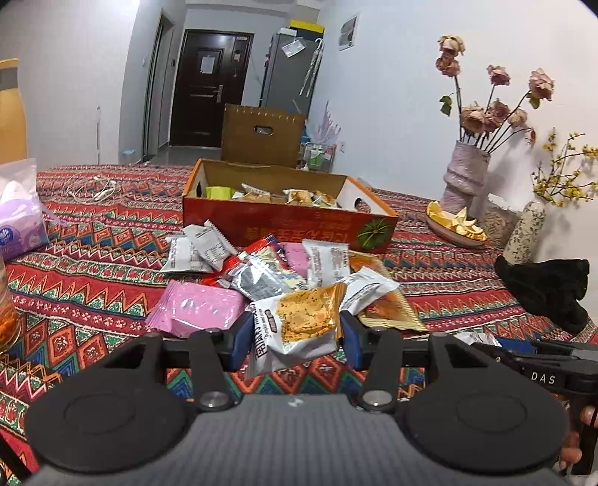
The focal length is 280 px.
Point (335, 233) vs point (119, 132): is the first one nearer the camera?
Yes.

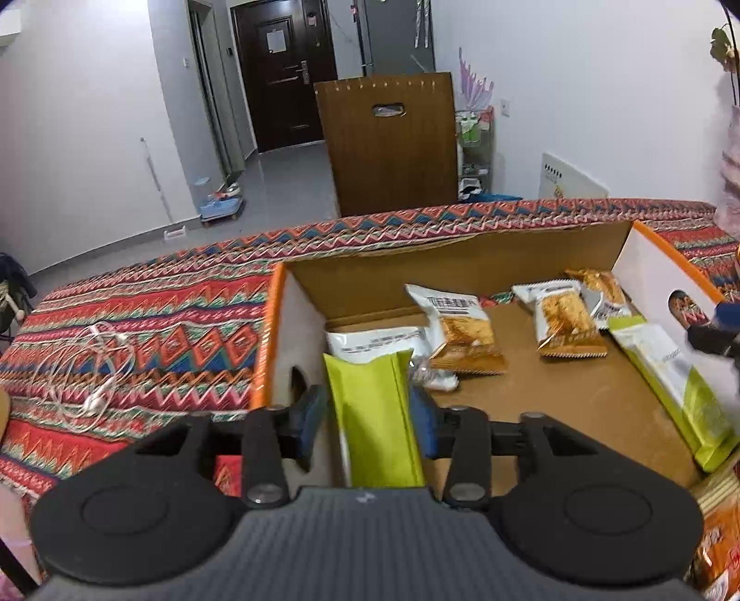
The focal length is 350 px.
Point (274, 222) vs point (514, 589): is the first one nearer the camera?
No.

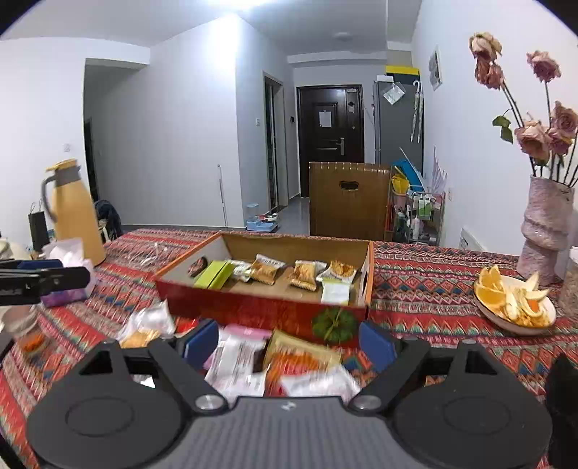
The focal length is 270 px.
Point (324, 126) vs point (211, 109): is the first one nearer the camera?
No.

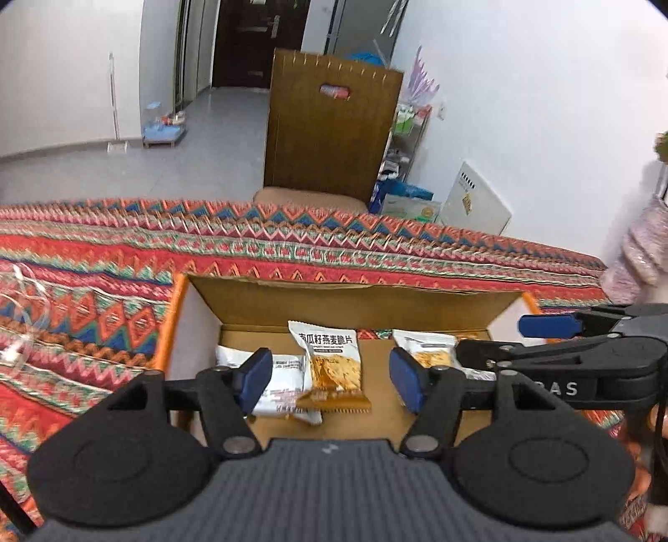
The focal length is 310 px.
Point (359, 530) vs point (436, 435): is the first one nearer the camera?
Yes.

